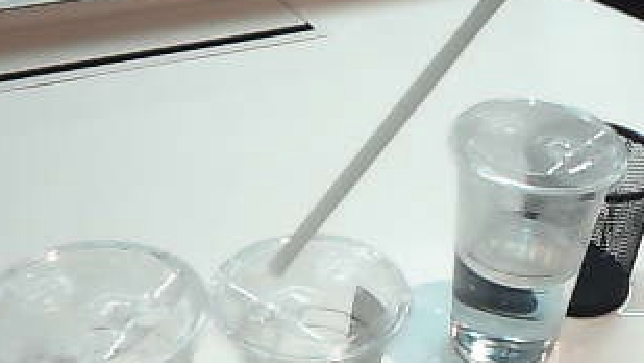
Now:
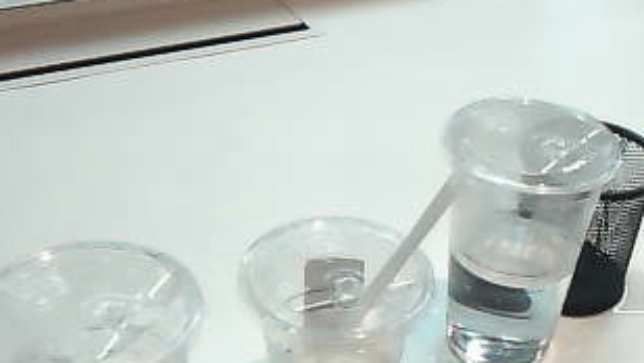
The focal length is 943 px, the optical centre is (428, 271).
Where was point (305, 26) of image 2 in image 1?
[309, 26]
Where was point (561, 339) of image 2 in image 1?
[566, 339]
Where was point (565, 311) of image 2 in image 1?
[570, 312]
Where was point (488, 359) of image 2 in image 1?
[493, 360]
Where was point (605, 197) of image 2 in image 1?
[610, 198]
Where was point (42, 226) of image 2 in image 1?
[47, 226]
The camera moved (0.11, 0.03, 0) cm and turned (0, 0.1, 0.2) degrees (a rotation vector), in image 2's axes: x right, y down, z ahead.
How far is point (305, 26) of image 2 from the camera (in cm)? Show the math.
Same point in image 1: (309, 26)
Lens distortion: small
Corrected for the turn = (309, 26) rotated by (0, -0.1, -0.2) degrees = (306, 26)
Parallax in x = 306 − 305 = 1 px, too small to triangulate
Depth by eye ≈ 93.5 cm
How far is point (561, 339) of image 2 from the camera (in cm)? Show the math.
Same point in image 1: (566, 339)
Lens distortion: small
Corrected for the turn = (566, 339) rotated by (0, -0.1, -0.2) degrees = (565, 339)
Parallax in x = 565 − 561 = 4 px, too small to triangulate
Depth by eye ≈ 60.6 cm
